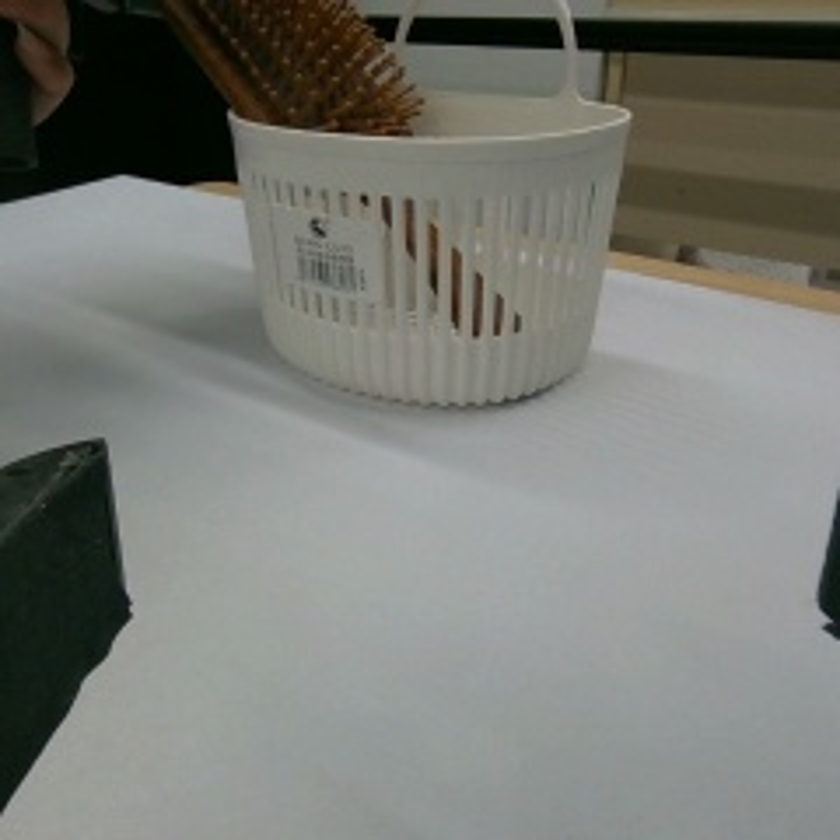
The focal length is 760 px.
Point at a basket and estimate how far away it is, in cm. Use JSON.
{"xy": [428, 236], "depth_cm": 26.2}
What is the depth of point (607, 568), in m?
0.220
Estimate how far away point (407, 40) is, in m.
1.239
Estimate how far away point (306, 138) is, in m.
0.259
